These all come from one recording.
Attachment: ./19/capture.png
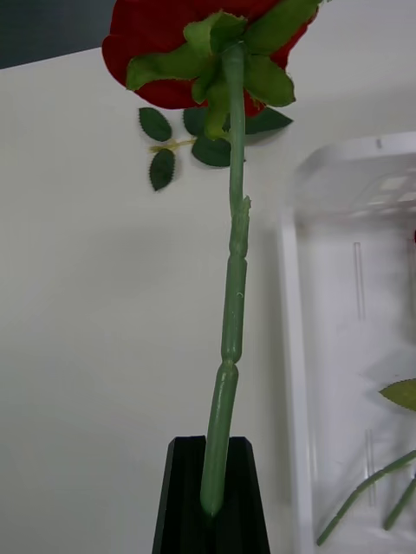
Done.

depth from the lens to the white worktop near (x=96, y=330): 388 millimeters.
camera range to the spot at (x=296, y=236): 331 millimeters.
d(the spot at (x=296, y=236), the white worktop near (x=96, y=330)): 242 millimeters.
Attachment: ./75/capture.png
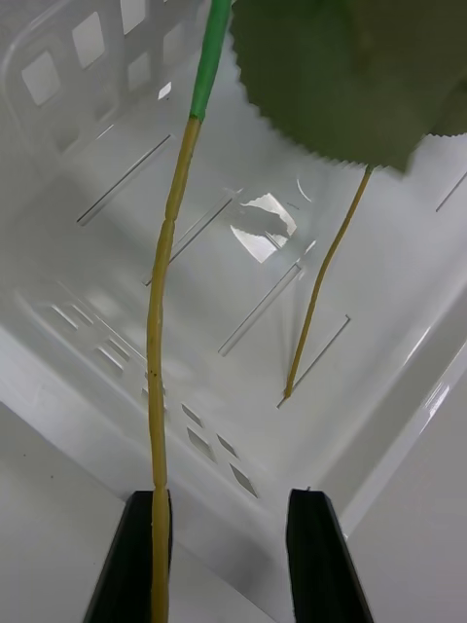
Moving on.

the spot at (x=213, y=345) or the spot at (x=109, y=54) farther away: The spot at (x=213, y=345).
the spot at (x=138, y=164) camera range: 222 millimeters.
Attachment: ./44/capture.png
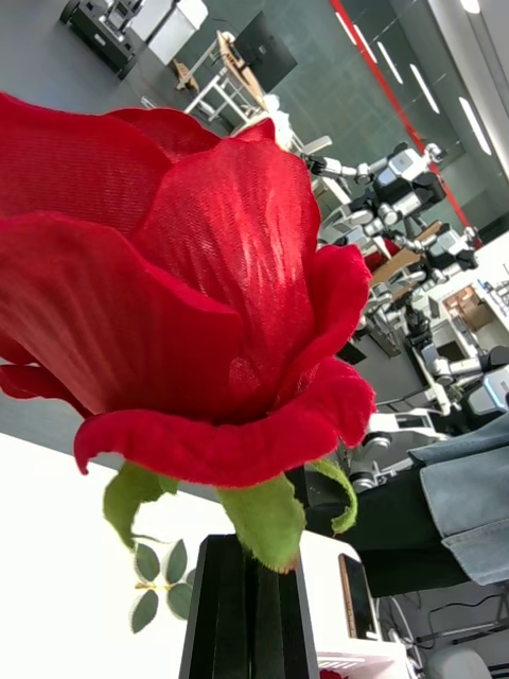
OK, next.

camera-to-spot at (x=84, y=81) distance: 2945 millimeters.
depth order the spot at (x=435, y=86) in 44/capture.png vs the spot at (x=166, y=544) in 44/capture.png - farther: The spot at (x=435, y=86) in 44/capture.png.
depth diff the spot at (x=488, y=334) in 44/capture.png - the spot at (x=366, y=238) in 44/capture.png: 3241 millimeters.
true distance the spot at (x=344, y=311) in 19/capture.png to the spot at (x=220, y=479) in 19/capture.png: 272 millimeters.
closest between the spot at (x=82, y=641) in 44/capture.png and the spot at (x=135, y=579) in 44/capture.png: The spot at (x=82, y=641) in 44/capture.png.
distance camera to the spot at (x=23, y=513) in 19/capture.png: 407 millimeters.
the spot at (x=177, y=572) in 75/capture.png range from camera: 228 millimeters.
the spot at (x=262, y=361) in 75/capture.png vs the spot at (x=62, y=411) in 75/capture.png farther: The spot at (x=262, y=361) in 75/capture.png.
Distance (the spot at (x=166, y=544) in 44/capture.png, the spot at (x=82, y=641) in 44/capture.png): 143 millimeters.
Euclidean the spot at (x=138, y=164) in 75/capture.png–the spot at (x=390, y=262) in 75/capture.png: 175 millimeters.
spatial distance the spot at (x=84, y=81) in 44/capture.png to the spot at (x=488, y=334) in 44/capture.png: 5620 millimeters.
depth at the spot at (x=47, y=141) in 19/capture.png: 404 millimeters.
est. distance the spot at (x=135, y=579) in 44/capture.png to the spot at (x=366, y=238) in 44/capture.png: 2405 millimeters.
